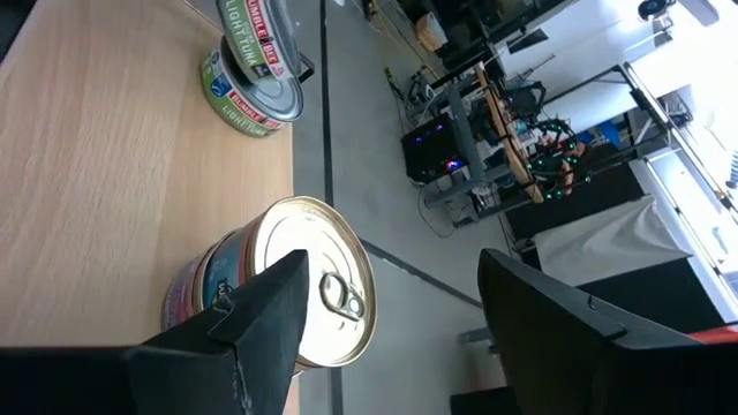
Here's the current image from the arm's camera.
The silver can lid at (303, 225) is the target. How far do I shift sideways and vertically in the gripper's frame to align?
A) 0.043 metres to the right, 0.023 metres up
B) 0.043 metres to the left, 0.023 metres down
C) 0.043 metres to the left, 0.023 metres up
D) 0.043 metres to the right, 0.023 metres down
B
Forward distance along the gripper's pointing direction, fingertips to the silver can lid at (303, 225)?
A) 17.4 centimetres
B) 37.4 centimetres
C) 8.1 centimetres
C
